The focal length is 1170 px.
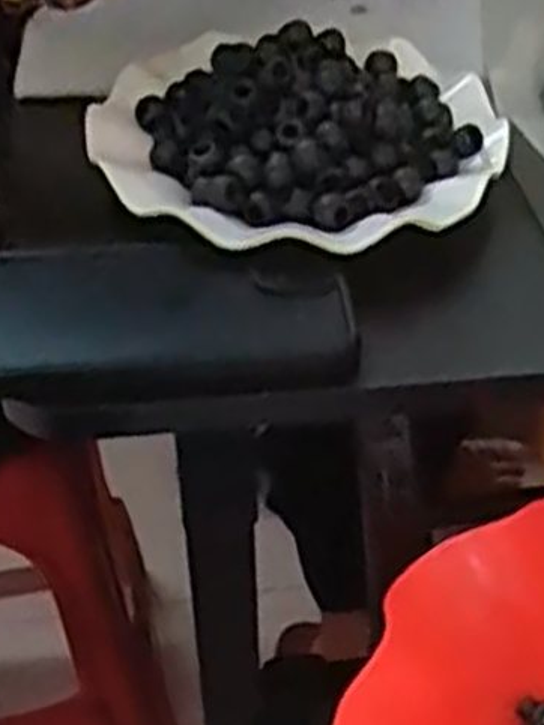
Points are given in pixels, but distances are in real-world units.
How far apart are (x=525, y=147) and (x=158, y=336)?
19.3cm

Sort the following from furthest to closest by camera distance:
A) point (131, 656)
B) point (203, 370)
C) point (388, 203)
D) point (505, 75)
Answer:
point (131, 656) > point (505, 75) > point (388, 203) > point (203, 370)

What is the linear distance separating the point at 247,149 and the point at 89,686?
0.683m

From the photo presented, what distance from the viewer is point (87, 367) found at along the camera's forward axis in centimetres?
44.0

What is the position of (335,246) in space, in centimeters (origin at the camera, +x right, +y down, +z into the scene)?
(2.6, -4.6, 48.8)

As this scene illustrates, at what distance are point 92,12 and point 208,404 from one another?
21.8cm

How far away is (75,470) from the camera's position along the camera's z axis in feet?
2.923

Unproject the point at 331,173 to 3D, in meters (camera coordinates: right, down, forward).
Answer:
(0.025, -0.078, 0.505)

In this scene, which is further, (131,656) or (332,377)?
(131,656)

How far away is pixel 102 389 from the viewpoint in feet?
1.438

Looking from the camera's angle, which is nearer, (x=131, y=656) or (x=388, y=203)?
(x=388, y=203)

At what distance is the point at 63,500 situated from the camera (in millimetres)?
908

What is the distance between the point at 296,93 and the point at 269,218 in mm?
56

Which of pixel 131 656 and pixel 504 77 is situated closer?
pixel 504 77

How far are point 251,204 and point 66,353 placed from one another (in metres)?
0.114

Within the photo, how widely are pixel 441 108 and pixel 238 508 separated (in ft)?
0.669

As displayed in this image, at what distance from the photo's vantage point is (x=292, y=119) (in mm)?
518

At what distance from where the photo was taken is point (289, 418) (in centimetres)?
46.2

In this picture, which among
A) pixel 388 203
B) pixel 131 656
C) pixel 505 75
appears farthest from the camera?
pixel 131 656

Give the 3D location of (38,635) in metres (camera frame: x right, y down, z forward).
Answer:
(-0.267, 0.312, 1.329)

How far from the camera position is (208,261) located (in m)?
0.480

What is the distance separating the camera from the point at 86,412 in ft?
1.465

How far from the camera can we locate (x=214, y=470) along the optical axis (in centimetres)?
48.3
